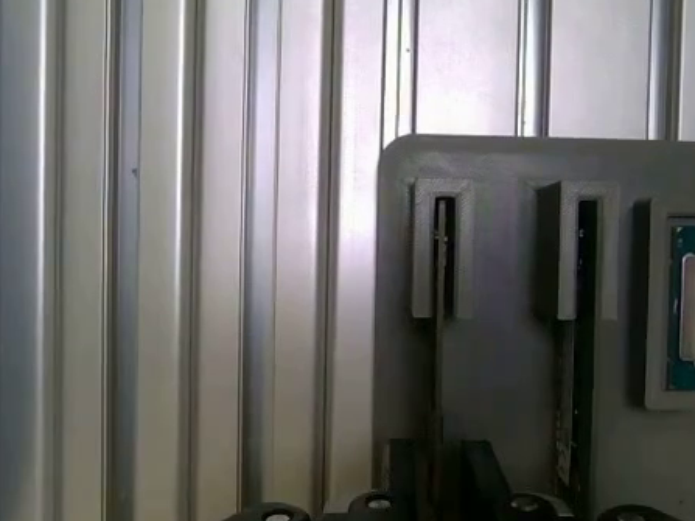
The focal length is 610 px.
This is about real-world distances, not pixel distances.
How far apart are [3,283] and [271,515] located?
0.126 metres

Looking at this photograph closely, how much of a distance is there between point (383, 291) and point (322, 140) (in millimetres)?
48

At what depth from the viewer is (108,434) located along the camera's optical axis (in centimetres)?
18.6

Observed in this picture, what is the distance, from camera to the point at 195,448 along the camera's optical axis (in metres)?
0.184

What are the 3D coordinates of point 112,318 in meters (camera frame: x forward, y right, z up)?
(0.187, -0.069, -0.017)

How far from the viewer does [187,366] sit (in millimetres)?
185

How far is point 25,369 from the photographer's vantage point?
0.185 m

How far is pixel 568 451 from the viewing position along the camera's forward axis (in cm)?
15.9

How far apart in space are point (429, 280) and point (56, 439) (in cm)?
12.1

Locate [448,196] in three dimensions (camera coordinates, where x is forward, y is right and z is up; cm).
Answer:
(15.1, 2.5, 1.6)

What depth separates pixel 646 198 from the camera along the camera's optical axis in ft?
0.548

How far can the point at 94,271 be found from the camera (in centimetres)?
18.5

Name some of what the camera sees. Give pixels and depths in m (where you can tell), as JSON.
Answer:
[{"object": "grey holder", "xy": [502, 406], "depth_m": 0.172}, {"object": "ram", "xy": [436, 358]}]

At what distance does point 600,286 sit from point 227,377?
108 millimetres

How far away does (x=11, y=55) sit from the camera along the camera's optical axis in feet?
0.606
